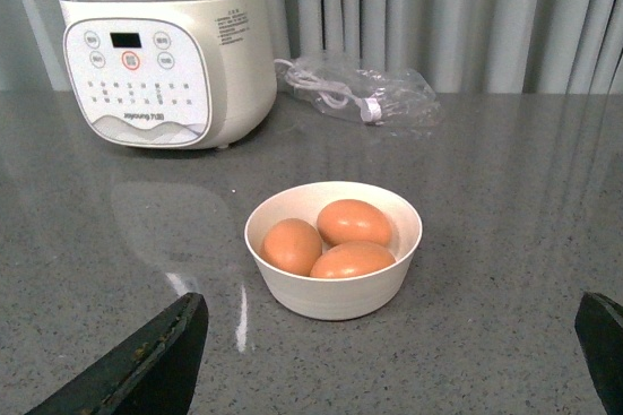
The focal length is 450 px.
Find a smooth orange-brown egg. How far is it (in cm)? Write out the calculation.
Position in the image: (346, 221)
Edge pixels: (317, 222), (389, 222)
Size in pixels = 389 − 317 = 72 px
Real size ≈ 5.4 cm
Distance from the camera = focal length × real size ÷ size in pixels = 450 × 5.4 ÷ 72 = 33.8 cm
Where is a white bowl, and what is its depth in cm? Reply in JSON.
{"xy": [313, 297], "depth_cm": 26.9}
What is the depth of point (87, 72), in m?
0.456
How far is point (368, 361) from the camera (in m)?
0.263
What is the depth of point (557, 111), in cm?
65.5
